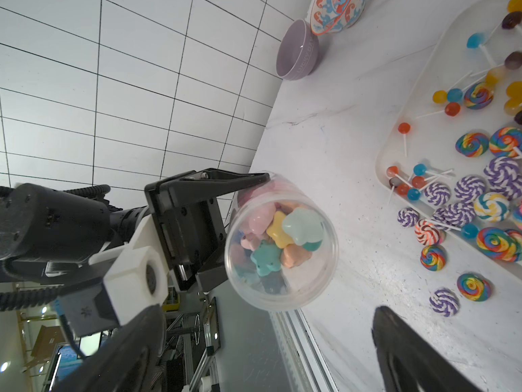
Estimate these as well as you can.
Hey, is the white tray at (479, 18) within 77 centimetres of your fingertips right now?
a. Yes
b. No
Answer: a. Yes
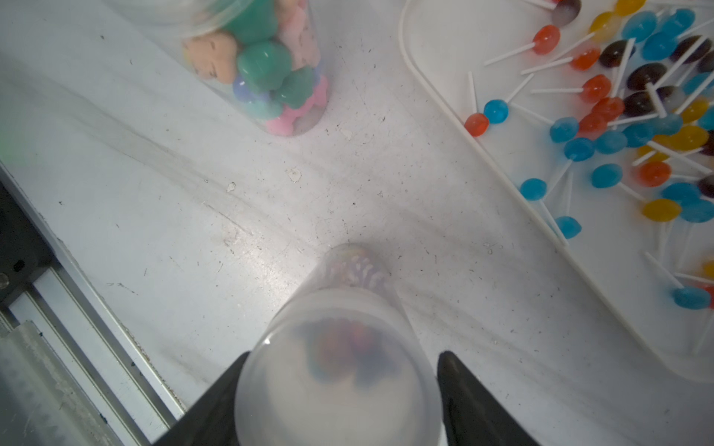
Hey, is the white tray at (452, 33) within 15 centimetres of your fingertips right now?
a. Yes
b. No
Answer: b. No
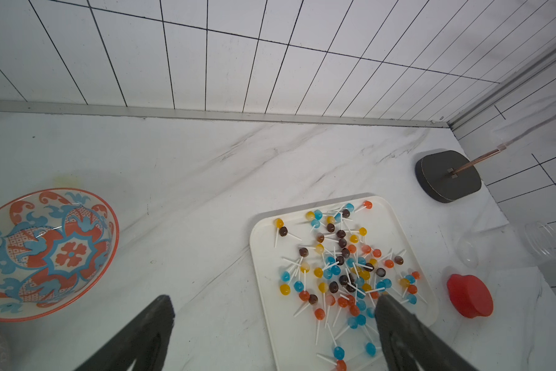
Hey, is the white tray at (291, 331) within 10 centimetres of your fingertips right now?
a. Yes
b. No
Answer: b. No
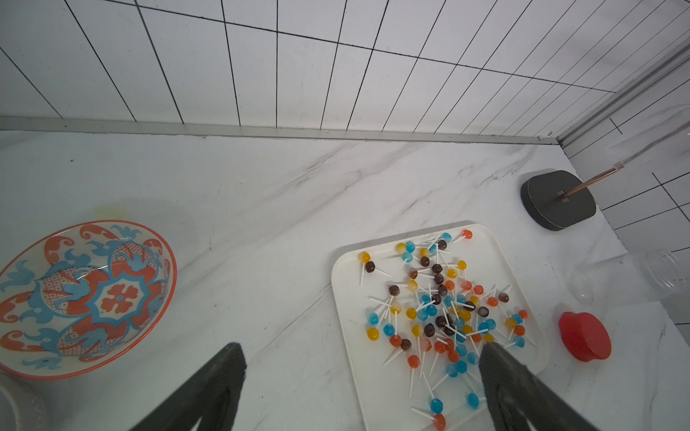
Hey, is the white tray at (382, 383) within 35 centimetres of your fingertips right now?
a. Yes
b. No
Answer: a. Yes
